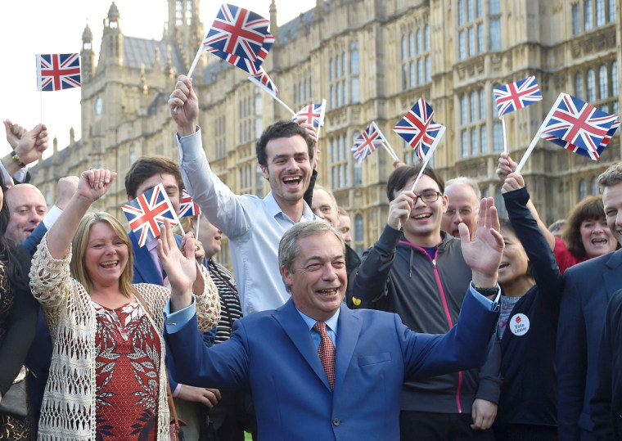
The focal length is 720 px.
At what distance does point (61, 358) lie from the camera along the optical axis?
124 inches

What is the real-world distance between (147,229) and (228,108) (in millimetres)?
26716

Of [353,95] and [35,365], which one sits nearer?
[35,365]

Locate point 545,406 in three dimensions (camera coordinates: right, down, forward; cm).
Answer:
(122, 96, 372)

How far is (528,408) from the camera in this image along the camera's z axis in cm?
373

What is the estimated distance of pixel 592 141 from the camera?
15.8 feet

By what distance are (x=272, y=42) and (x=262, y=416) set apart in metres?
3.04

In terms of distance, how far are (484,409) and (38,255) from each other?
2.23 m

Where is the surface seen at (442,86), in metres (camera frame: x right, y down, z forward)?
(3.44, -3.52, 18.83)

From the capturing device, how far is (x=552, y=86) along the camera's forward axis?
16.3 meters

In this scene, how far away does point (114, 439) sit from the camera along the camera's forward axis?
3133mm

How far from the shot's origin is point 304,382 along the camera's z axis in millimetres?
2787

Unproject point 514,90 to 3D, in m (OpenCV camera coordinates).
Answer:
(1.69, -1.08, 5.96)

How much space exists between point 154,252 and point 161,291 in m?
0.65

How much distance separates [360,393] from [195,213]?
8.10 feet

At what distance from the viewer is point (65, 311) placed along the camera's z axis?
3180 millimetres

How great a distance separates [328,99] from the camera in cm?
2347

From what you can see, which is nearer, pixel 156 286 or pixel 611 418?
pixel 611 418

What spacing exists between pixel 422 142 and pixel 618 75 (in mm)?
10000

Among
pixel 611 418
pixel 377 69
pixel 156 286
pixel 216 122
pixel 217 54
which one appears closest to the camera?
pixel 611 418

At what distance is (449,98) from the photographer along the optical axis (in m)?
18.7

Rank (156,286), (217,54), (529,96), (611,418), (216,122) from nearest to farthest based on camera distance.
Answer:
(611,418) → (156,286) → (217,54) → (529,96) → (216,122)
